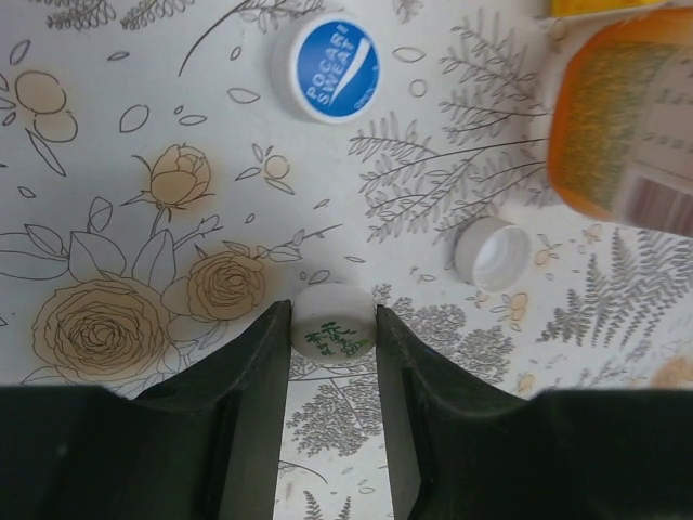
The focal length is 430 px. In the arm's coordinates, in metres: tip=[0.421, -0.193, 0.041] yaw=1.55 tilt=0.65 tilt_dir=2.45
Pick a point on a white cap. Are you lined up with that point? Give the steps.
White cap: pixel (494, 248)
Spot straight below the gripper: (334, 315)
Gap right in the image ≈ 0.079 m
Gap up in the image ≈ 0.010 m
Image right, in the arm's axes = (cos(yaw), sin(yaw)) = (cos(1.55), sin(1.55)) = (0.021, 1.000)
Image up, in the arm's axes = (-sin(yaw), cos(yaw)) = (-1.000, 0.021)
Move = gap right · image right + gap up · image up = 0.079 · (0.021, 1.000) + 0.010 · (-1.000, 0.021) = (-0.008, 0.079) m
New position = tip + move = (0.421, -0.193) + (-0.008, 0.079) = (0.413, -0.114) m
Length of the move = √((-0.008)² + 0.079²) = 0.079 m
Lined up (within 0.02 m)? 0.079 ≥ 0.02, so no
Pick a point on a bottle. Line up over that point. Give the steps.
Bottle: pixel (619, 161)
Spot straight below the gripper: (334, 315)
Gap right in the image ≈ 0.082 m
Gap up in the image ≈ 0.053 m
Image right, in the arm's axes = (cos(yaw), sin(yaw)) = (cos(1.55), sin(1.55)) = (0.021, 1.000)
Image up, in the arm's axes = (-sin(yaw), cos(yaw)) = (-1.000, 0.021)
Move = gap right · image right + gap up · image up = 0.082 · (0.021, 1.000) + 0.053 · (-1.000, 0.021) = (-0.051, 0.083) m
New position = tip + move = (0.421, -0.193) + (-0.051, 0.083) = (0.370, -0.110) m
Length of the move = √((-0.051)² + 0.083²) = 0.097 m
Already lined up (within 0.02 m)? 0.097 ≥ 0.02, so no
